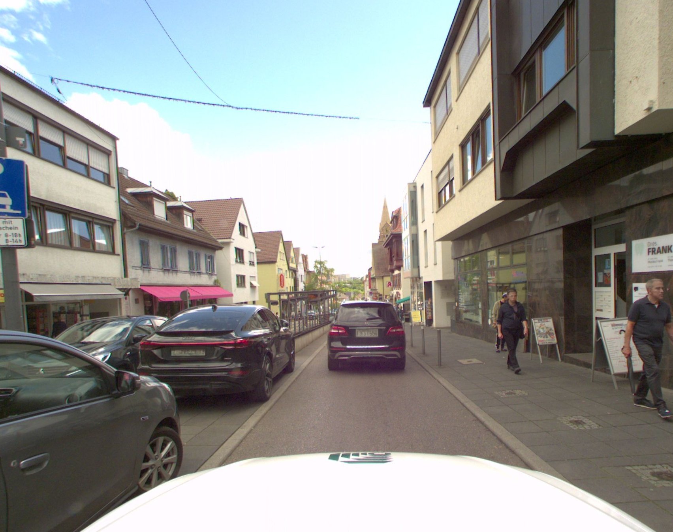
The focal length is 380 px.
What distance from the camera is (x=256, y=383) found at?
19.4 ft

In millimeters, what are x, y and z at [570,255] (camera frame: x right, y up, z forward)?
(5273, 215, 8441)

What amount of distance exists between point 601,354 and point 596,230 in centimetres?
339

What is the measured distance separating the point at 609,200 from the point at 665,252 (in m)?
1.57

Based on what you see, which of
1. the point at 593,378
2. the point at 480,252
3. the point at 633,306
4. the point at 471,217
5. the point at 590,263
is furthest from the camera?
the point at 480,252

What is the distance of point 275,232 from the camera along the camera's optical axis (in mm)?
62408

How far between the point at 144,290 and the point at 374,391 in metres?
18.8

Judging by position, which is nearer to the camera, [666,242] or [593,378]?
[666,242]

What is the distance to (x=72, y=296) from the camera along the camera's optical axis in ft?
48.4

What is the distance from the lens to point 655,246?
19.0 ft

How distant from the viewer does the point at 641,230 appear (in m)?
6.09

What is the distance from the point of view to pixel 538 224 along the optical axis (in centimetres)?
943

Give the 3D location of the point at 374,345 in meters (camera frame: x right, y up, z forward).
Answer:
(0.87, -1.81, 8.57)

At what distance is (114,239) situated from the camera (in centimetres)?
2059

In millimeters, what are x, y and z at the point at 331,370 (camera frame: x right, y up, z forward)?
(-124, -2532, 9172)

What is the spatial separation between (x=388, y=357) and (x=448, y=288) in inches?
619

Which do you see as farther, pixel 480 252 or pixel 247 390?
pixel 480 252

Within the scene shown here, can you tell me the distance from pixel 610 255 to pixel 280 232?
56.4 meters

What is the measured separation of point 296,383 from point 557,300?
626 centimetres

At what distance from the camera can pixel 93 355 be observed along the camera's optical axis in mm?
2647

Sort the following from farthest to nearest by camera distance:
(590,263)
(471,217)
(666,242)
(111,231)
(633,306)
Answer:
(111,231), (471,217), (590,263), (666,242), (633,306)

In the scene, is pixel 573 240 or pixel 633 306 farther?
pixel 573 240

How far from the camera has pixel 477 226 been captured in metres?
14.0
